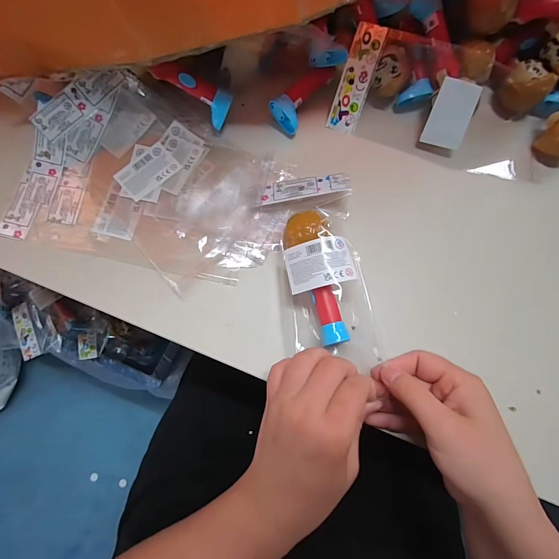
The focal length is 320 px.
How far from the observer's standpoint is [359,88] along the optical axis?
1.092 ft

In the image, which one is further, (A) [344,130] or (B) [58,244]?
(A) [344,130]

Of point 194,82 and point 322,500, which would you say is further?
point 194,82

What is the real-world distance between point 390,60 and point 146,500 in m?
0.58

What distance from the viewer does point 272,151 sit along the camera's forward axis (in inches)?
13.17

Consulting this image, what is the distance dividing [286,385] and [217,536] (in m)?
0.12

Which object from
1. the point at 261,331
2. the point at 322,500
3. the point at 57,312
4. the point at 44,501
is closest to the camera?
the point at 322,500

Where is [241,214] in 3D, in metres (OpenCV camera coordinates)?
(-0.038, -0.066, 0.322)

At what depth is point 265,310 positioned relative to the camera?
0.992 ft

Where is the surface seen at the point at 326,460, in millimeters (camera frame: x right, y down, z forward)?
(30, 115, 202)

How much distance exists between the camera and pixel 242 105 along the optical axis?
1.156 ft

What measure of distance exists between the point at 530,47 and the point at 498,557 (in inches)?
18.23

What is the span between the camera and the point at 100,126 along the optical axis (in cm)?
32.5

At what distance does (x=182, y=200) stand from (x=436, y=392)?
0.938 feet

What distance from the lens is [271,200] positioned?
31.5 centimetres

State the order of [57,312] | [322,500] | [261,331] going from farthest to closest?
[57,312] → [261,331] → [322,500]

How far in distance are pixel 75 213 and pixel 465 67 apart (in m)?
0.42

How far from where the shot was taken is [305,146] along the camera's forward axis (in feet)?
1.14

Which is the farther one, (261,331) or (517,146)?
(517,146)

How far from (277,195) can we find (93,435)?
967mm

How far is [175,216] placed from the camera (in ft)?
1.04

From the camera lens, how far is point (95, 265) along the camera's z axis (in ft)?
0.99

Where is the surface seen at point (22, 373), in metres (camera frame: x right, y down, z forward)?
(-0.758, 0.278, 0.938)
